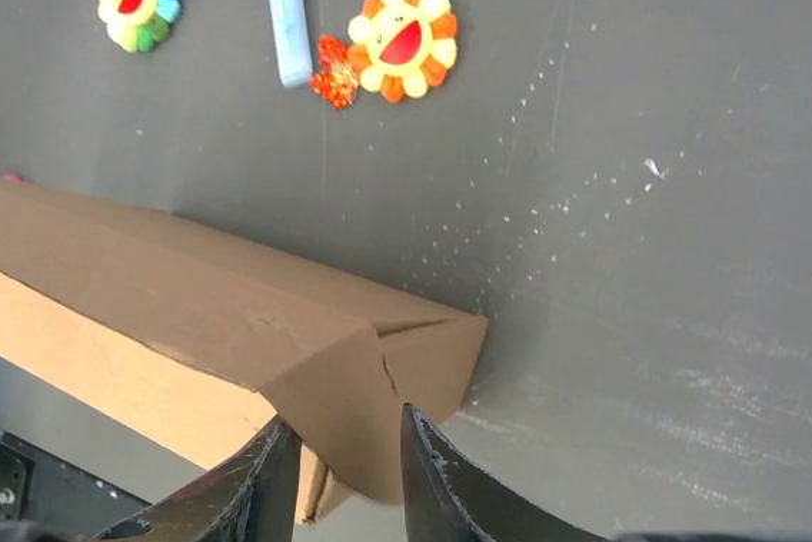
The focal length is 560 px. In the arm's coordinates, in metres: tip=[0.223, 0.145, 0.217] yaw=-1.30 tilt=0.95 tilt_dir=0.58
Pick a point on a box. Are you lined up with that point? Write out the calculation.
Box: at (190, 331)
Going straight down, the gripper lands at: (488, 382)
Offset right in the image ~ -0.051 m
Offset up in the image ~ 0.023 m
Image right, in the arm's axes = (cos(yaw), sin(yaw)) = (cos(-1.30), sin(-1.30)) = (0.267, -0.964)
Image up, in the arm's axes = (-sin(yaw), cos(yaw)) = (0.964, 0.267)
Move = offset right * image right + offset up * image up = -0.051 * (0.267, -0.964) + 0.023 * (0.964, 0.267) = (0.009, 0.055) m
New position = tip + move = (0.223, 0.145) + (0.009, 0.055) = (0.232, 0.200) m
Length of the move = sqrt(0.009**2 + 0.055**2) = 0.056 m
Lined up (within 0.02 m)? 0.056 >= 0.02, so no
